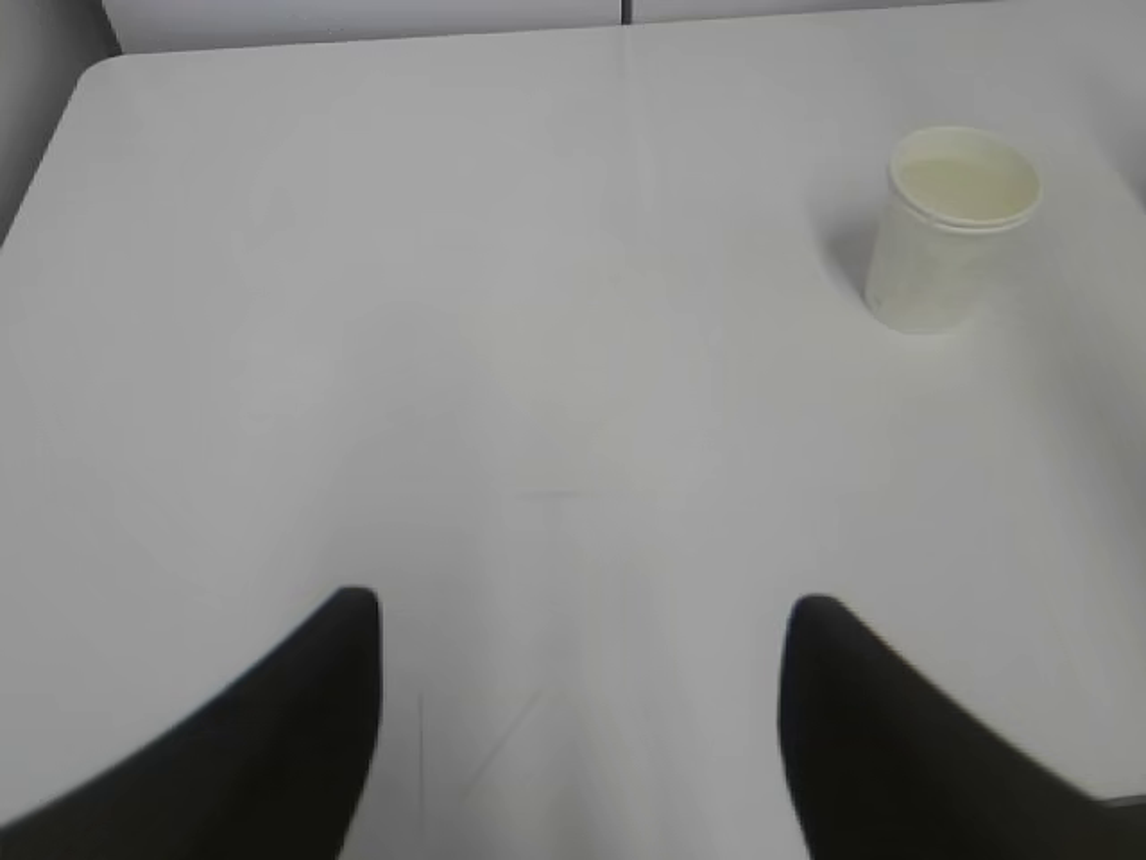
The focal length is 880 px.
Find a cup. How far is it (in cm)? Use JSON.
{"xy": [964, 189], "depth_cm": 41.8}
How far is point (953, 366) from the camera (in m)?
0.45
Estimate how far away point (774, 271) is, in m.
0.50
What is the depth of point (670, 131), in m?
0.59
